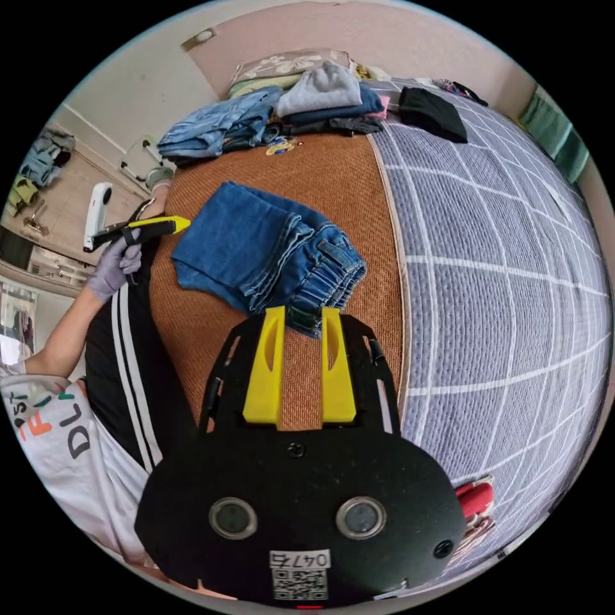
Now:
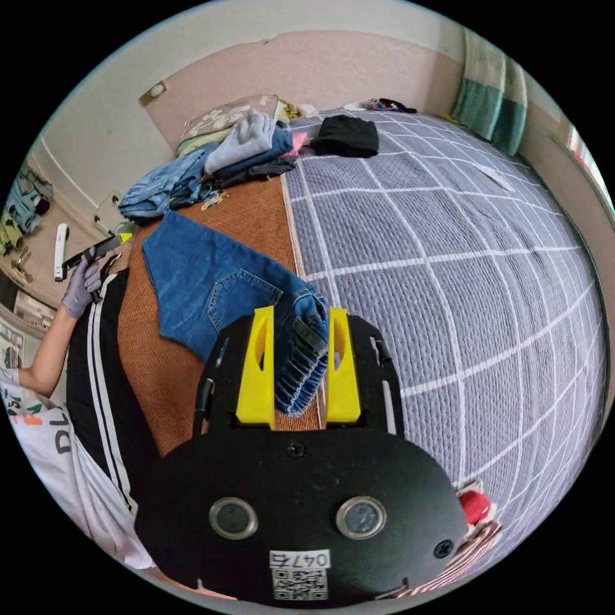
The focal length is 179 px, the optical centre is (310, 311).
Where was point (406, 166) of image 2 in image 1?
[491, 165]
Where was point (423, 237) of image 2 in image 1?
[506, 247]
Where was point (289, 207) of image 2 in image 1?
[384, 174]
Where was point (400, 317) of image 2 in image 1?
[482, 319]
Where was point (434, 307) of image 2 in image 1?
[506, 317]
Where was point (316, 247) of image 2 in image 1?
[416, 227]
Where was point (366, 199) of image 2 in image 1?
[461, 189]
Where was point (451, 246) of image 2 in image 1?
[525, 262]
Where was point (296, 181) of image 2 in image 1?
[387, 146]
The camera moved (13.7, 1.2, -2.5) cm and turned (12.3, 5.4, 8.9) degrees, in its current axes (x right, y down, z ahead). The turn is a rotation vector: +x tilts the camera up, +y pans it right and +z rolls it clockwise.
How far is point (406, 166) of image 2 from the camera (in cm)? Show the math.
Match in image 1: (491, 165)
Lens distortion: too large to triangulate
Depth ≈ 41.1 cm
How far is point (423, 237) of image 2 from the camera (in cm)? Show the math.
Match in image 1: (506, 247)
Lens distortion: too large to triangulate
Depth ≈ 32.5 cm
